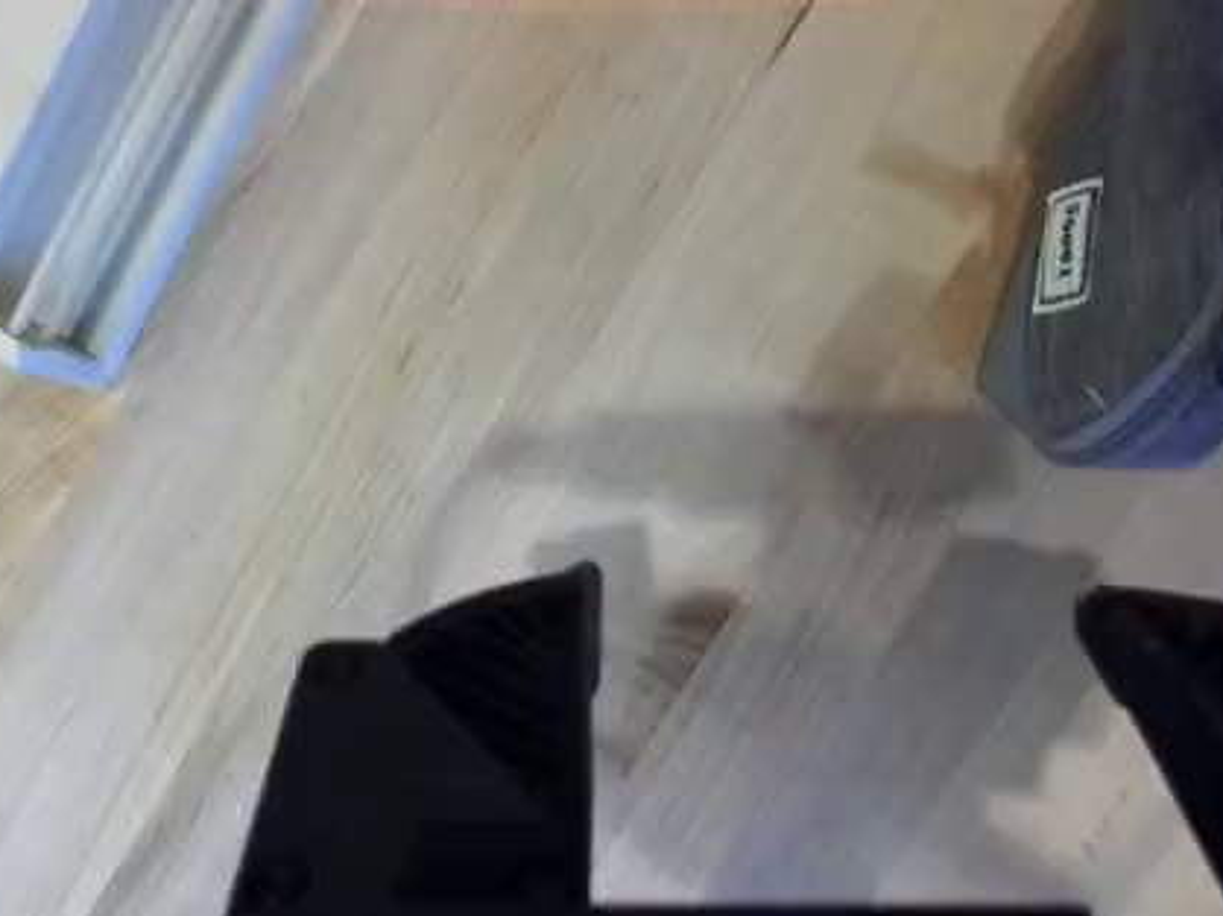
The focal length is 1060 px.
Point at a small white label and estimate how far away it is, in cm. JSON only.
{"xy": [1063, 282], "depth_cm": 31.5}
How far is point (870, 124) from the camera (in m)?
0.36
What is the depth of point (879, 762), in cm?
35.7
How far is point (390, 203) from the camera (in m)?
0.38
